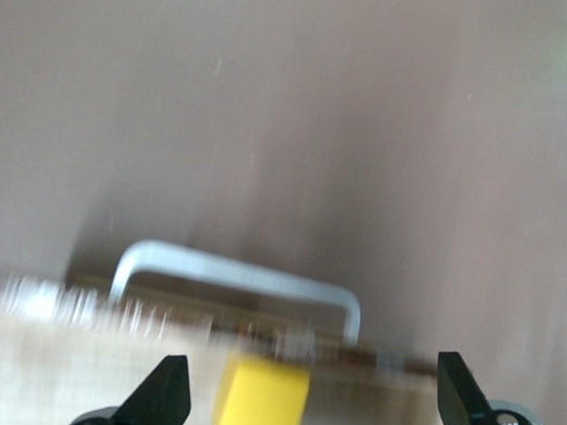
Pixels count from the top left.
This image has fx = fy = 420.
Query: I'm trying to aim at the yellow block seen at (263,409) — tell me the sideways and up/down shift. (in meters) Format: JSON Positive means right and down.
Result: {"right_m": -0.043, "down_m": 0.083}
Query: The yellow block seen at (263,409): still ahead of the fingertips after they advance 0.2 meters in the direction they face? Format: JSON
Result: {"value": false}
